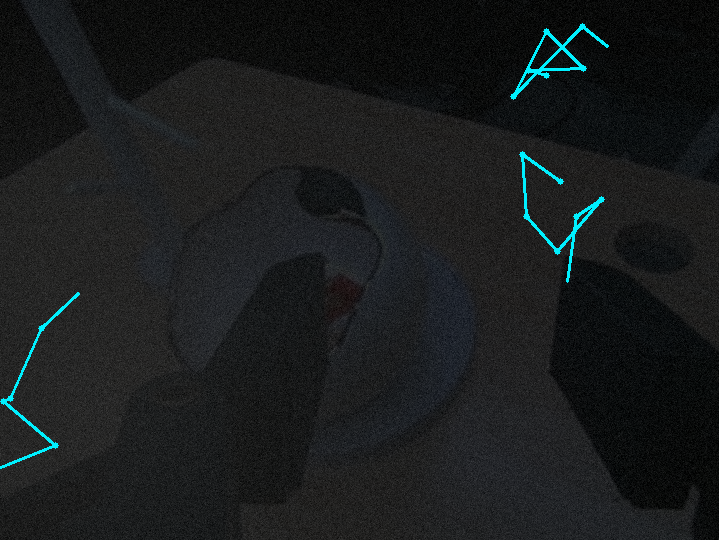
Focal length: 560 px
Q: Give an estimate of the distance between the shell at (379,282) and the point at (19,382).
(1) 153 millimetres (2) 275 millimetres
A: 2
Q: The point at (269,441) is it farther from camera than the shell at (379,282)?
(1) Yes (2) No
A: 2
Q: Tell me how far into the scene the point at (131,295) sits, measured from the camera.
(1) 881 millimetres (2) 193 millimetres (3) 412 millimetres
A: 3
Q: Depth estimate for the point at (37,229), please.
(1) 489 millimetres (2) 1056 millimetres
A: 1
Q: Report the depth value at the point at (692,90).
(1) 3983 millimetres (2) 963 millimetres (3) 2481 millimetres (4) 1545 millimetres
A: 4
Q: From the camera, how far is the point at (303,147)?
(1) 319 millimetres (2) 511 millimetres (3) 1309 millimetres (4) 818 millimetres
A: 2
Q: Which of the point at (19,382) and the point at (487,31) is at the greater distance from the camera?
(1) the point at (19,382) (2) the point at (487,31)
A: 2
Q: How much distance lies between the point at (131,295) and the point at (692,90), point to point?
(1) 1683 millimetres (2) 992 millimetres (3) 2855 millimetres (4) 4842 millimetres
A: 1
